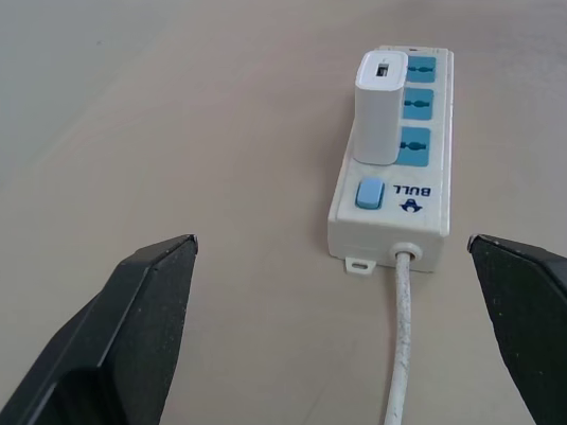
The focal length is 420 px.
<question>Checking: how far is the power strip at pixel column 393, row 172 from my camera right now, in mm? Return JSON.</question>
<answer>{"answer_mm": 221}</answer>
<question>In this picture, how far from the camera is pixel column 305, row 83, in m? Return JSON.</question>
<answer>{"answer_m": 0.346}</answer>
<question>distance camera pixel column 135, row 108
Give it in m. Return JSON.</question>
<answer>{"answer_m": 0.344}</answer>
